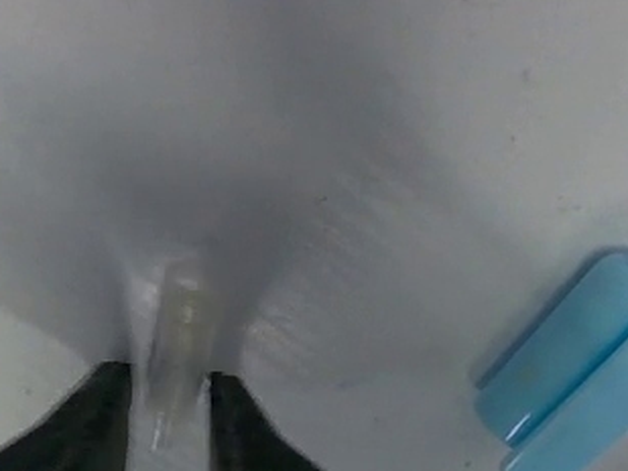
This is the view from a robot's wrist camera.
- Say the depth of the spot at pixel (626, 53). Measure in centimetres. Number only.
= 13.1
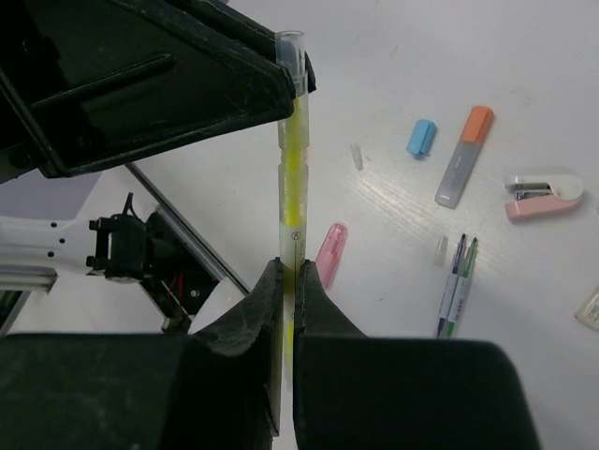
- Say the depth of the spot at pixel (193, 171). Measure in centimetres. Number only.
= 62.8
